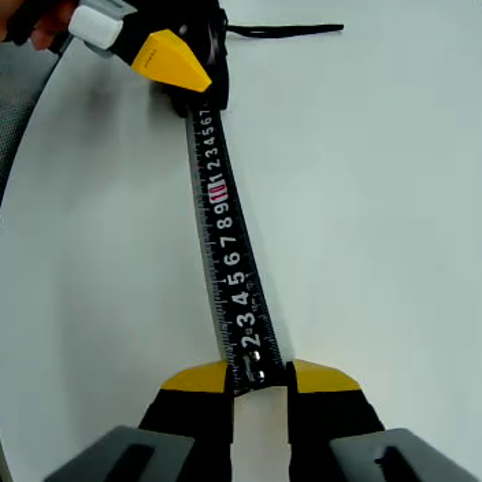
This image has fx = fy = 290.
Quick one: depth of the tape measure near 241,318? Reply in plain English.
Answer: The z-distance from the camera to the tape measure near 241,318 is 12.0 centimeters.
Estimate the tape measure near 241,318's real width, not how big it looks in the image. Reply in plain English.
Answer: The width across the tape measure near 241,318 works out to 2.3 centimeters.
